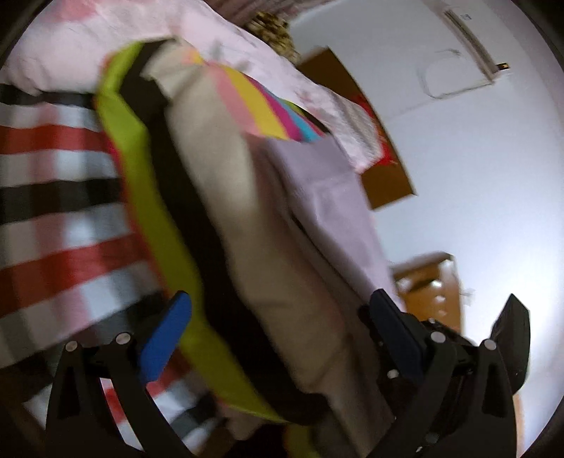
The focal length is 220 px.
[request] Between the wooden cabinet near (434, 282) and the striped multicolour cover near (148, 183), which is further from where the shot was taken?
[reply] In terms of distance to the camera, between the striped multicolour cover near (148, 183) and the wooden cabinet near (434, 282) the larger belongs to the wooden cabinet.
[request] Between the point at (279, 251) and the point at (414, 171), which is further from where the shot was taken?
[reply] In terms of distance to the camera, between the point at (414, 171) and the point at (279, 251) the larger belongs to the point at (414, 171).
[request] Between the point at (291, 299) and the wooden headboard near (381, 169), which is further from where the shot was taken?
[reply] In terms of distance to the camera, between the wooden headboard near (381, 169) and the point at (291, 299) the larger belongs to the wooden headboard near (381, 169).
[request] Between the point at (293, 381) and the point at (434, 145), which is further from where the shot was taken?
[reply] In terms of distance to the camera, between the point at (434, 145) and the point at (293, 381) the larger belongs to the point at (434, 145).
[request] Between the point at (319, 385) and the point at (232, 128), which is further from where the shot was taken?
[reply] In terms of distance to the camera, between the point at (232, 128) and the point at (319, 385) the larger belongs to the point at (232, 128).
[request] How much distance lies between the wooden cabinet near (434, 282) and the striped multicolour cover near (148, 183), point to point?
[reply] Taking depth into account, the wooden cabinet near (434, 282) and the striped multicolour cover near (148, 183) are 193.9cm apart.
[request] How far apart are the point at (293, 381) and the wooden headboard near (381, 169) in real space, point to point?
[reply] A string stretched from the point at (293, 381) to the wooden headboard near (381, 169) would measure 170.8cm.
